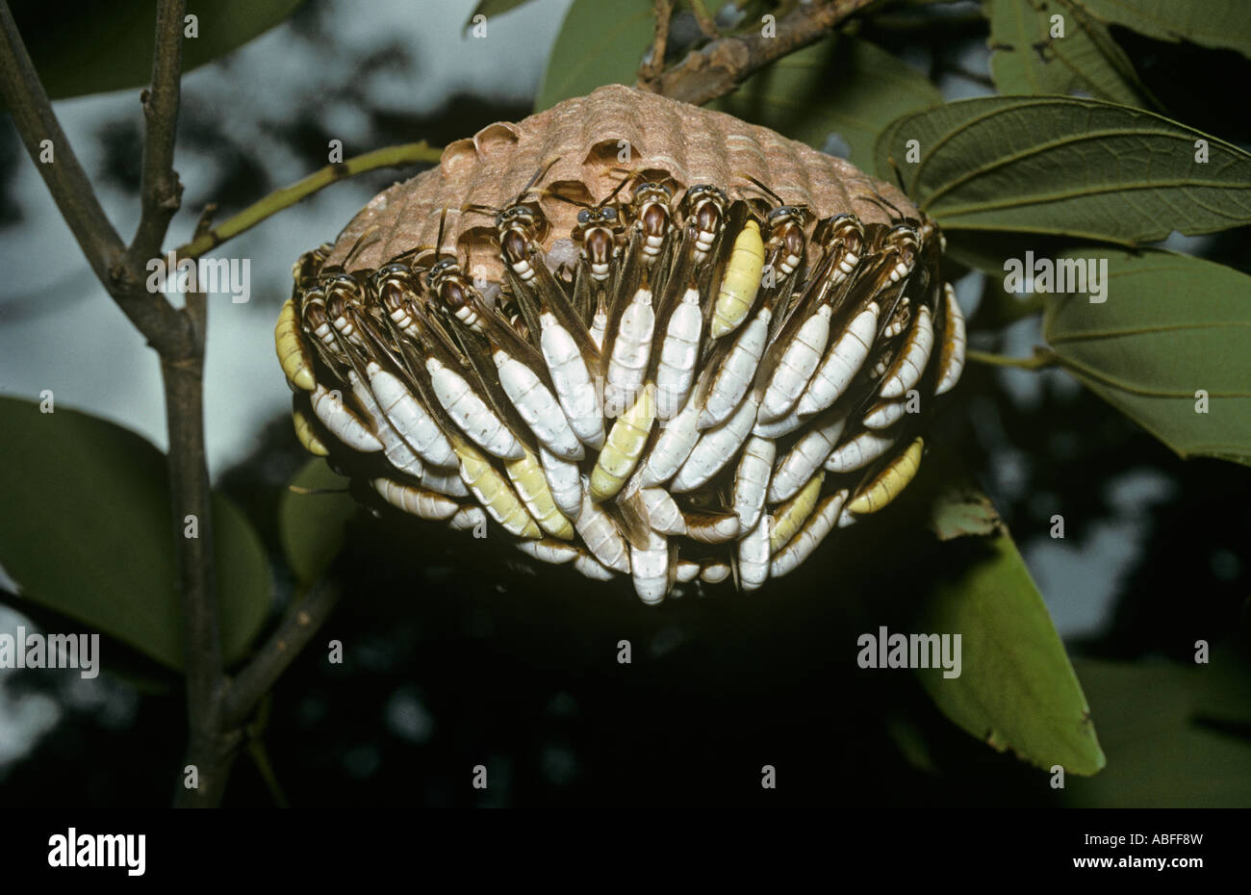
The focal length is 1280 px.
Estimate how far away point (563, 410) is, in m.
0.11
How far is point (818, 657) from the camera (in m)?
0.17
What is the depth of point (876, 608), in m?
0.16
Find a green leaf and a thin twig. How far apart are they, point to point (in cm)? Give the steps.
Green leaf: at (1009, 666), depth ≈ 14.1 cm
Thin twig: at (308, 191), depth ≈ 13.7 cm
Gap in the image plane ≈ 9.2 cm
Depth gap = 14.1 - 13.7 = 0.4 cm
Total distance = √(gap in the image plane² + depth gap²) = √(9.2² + 0.4²) = 9.2 cm
